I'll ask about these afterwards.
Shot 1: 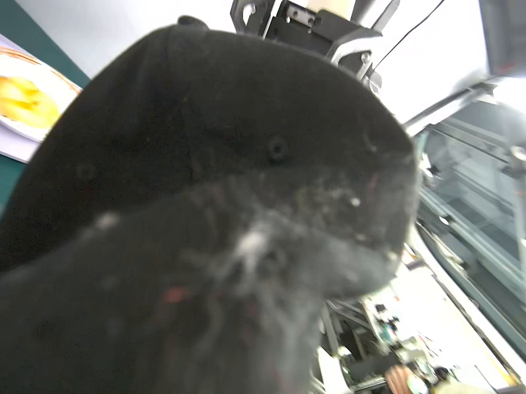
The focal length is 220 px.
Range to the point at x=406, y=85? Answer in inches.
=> ~28.1 inches
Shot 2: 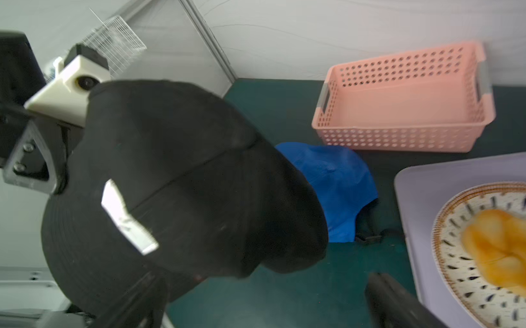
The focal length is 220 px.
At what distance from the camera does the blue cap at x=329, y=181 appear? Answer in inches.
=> ~15.3 inches
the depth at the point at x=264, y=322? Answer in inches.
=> ~15.5 inches
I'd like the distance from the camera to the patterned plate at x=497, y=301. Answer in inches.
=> ~11.1 inches
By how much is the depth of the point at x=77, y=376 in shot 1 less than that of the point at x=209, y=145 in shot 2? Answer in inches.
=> 3.5 inches
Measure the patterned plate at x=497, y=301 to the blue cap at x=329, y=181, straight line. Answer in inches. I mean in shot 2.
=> ~9.9 inches
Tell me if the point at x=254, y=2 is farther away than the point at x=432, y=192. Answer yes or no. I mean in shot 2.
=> Yes
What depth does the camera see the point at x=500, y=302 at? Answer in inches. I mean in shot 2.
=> ~11.0 inches
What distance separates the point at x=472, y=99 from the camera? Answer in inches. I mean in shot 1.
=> ~28.8 inches
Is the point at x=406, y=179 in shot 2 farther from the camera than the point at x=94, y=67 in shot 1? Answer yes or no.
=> No
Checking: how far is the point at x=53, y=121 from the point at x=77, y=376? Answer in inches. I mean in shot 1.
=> ~20.5 inches
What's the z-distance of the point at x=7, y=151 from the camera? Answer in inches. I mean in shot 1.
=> ~12.4 inches
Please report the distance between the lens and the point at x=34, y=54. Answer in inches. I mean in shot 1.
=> ~17.6 inches
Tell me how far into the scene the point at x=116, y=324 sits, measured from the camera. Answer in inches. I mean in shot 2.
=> ~2.6 inches
